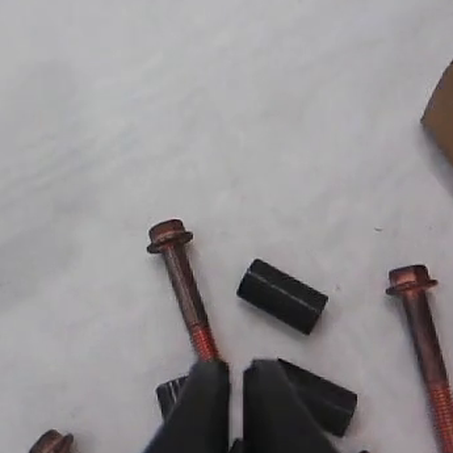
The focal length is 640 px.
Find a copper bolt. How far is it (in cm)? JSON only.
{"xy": [411, 282], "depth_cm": 25.1}
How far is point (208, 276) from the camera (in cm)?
27.5
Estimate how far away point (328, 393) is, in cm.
24.5
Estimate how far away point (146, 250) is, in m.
0.280
